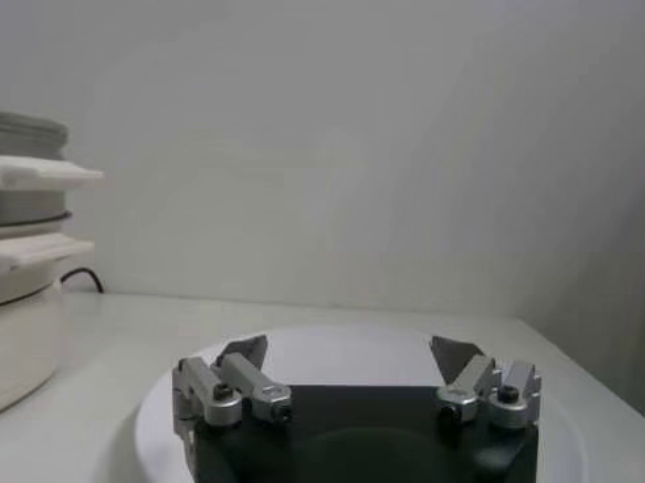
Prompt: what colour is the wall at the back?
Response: The back wall is a plain off-white or light grey.

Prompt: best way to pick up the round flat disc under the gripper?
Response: Grip it by the rim, keep it level.

Prompt: Tell me the distance from the viewpoint to the surface at (406, 307). I need it in cm. Tell me briefly.
Response: I'd estimate 66.1 centimetres.

Prompt: what is distance between the white plate located at (339, 340) and the surface at (138, 204)
I need it in cm. Tell me briefly.
Response: Close to 39.1 centimetres.

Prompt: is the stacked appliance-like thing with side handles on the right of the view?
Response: No, it's on the left.

